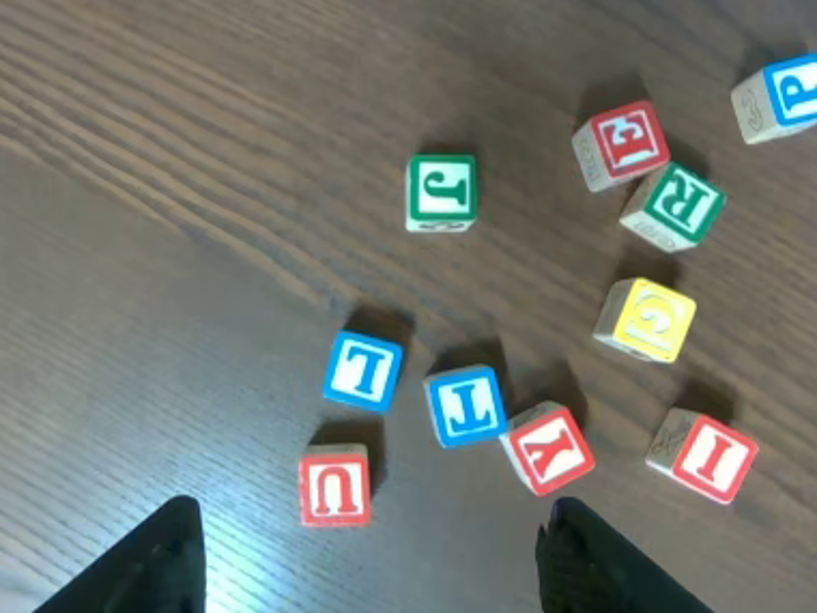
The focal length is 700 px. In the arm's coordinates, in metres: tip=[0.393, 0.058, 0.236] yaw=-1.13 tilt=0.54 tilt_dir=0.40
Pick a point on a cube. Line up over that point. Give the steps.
Cube: pixel (646, 315)
Going straight down, the gripper lands at: (350, 405)
Error right in the picture ~ 0.131 m
Error up in the picture ~ 0.043 m
Picture right, in the arm's axes = (cos(yaw), sin(yaw)) = (cos(-1.13), sin(-1.13)) = (0.427, -0.904)
Picture up, in the arm's axes = (-sin(yaw), cos(yaw)) = (0.904, 0.427)
Move = error right * picture right + error up * picture up = 0.131 * (0.427, -0.904) + 0.043 * (0.904, 0.427) = (0.095, -0.100) m
Goal = tip + move = (0.393, 0.058) + (0.095, -0.100) = (0.488, -0.042) m
Distance to move = sqrt(0.095**2 + (-0.100)**2) = 0.138 m
Lined up before the move (within 0.02 m)? 0.138 >= 0.02, so no
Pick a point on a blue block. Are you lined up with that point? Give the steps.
Blue block: pixel (368, 358)
Going straight down, the gripper lands at: (350, 405)
Error right in the picture ~ 0.008 m
Error up in the picture ~ 0.023 m
Picture right, in the arm's axes = (cos(yaw), sin(yaw)) = (cos(-1.13), sin(-1.13)) = (0.427, -0.904)
Picture up, in the arm's axes = (-sin(yaw), cos(yaw)) = (0.904, 0.427)
Move = error right * picture right + error up * picture up = 0.008 * (0.427, -0.904) + 0.023 * (0.904, 0.427) = (0.024, 0.003) m
Goal = tip + move = (0.393, 0.058) + (0.024, 0.003) = (0.417, 0.061) m
Distance to move = sqrt(0.024**2 + 0.003**2) = 0.024 m
Lined up (within 0.02 m)? 0.024 >= 0.02, so no
